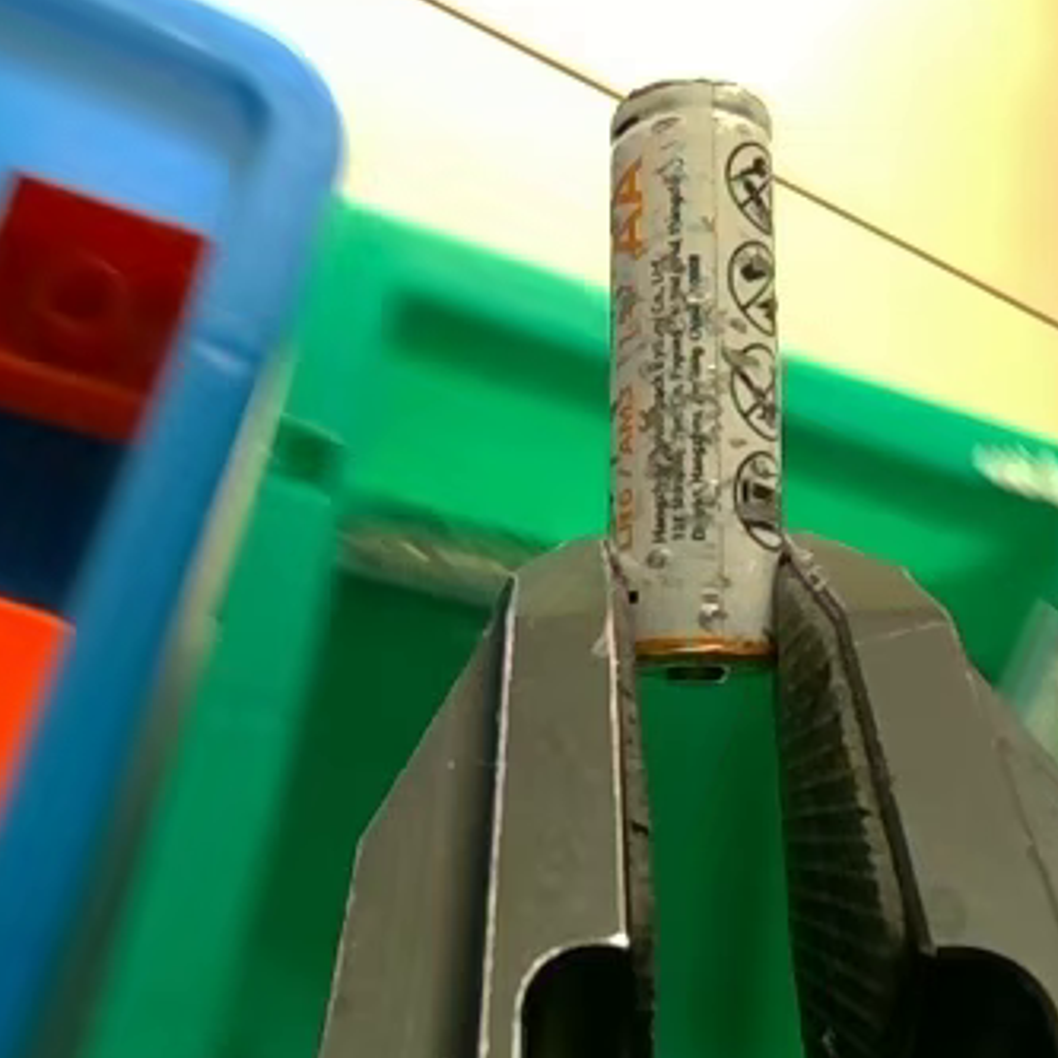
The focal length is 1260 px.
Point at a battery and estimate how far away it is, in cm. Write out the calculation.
Pixel: (691, 373)
Opposite edges: (611, 370), (779, 370)
Apparent span = 779 - 611 = 168 px
Physical span ~ 1.4 cm
Depth = focal length * physical span / apparent span = 1260 * 1.4 / 168 = 10.5 cm
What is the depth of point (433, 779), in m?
0.066
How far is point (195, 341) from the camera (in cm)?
14.9
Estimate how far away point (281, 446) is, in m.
0.133
